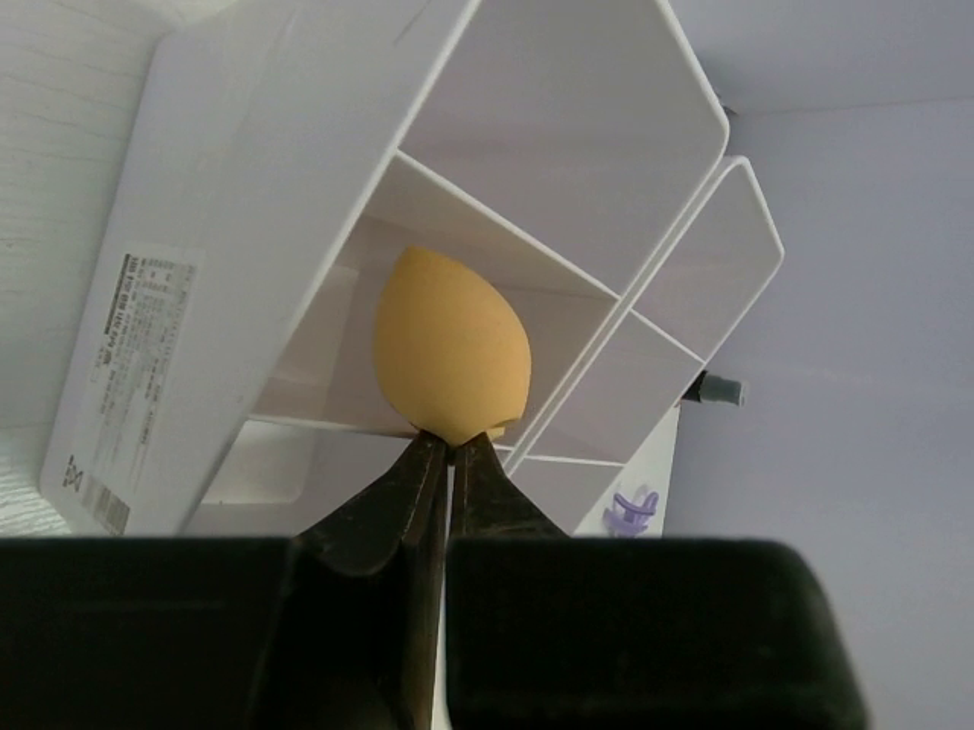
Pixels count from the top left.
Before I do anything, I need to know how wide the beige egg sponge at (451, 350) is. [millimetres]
My estimate is 38 mm.
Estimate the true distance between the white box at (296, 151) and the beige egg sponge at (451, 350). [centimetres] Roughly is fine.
~5 cm
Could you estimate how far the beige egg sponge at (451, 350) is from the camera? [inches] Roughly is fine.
I'd say 5 in.
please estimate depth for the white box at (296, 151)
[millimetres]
Around 110 mm.
